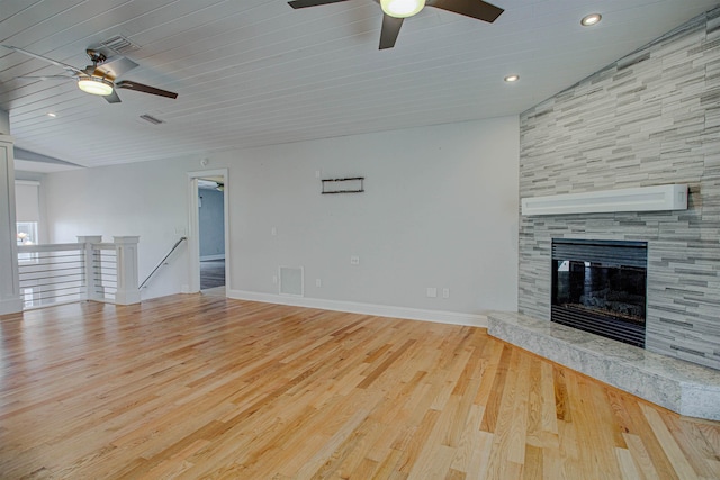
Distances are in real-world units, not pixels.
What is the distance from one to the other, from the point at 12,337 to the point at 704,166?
263 inches

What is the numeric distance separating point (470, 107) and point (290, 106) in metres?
2.09

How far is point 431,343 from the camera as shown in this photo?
143 inches

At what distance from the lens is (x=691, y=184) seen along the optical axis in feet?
7.99

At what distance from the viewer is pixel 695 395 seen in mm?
2182

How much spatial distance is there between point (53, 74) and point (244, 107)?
70.0 inches

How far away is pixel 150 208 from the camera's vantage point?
22.1 feet

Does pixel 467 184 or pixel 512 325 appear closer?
pixel 512 325

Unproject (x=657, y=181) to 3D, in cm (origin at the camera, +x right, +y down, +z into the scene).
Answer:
(236, -46, 264)

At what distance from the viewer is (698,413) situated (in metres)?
2.19

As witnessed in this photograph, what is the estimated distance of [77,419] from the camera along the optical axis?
218cm

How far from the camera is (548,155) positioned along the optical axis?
3.62 m

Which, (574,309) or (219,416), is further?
(574,309)

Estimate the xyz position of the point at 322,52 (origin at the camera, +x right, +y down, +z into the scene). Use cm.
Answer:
(-31, -155, 275)

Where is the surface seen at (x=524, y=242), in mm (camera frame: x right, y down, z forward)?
(1960, 27, 3959)

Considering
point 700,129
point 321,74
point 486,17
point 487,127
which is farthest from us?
point 487,127

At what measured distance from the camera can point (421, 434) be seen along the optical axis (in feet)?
6.69

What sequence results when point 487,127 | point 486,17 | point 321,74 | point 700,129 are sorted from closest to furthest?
point 486,17
point 700,129
point 321,74
point 487,127

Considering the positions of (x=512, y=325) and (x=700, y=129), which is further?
(x=512, y=325)

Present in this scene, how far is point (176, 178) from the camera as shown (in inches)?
253

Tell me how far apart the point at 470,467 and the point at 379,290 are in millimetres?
3104

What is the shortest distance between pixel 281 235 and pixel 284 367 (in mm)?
2846

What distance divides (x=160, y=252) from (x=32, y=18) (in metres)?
4.96
